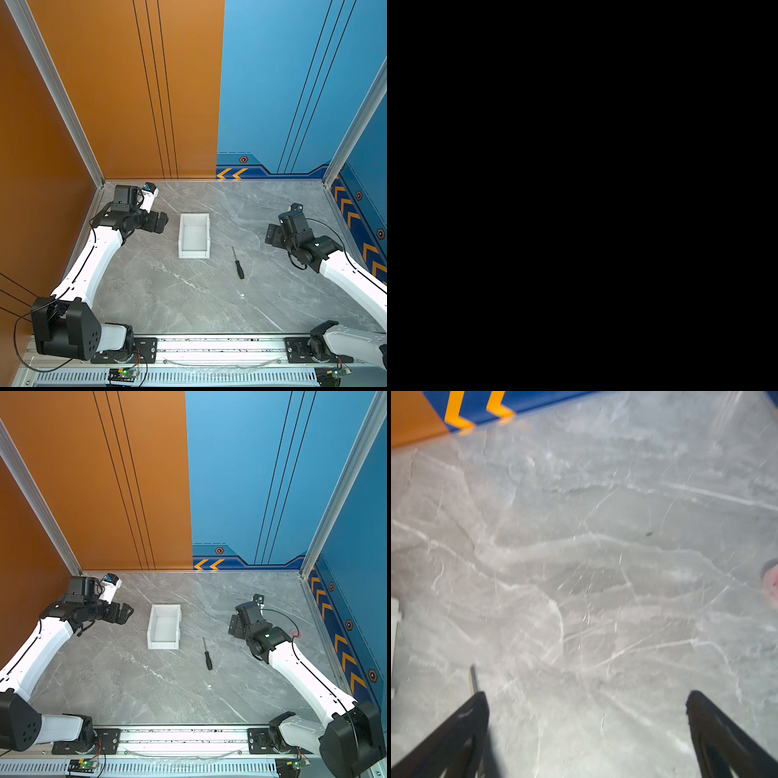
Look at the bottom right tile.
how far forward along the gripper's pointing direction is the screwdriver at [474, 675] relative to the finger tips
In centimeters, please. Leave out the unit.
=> 12.6
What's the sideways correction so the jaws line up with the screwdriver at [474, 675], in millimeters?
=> left 142
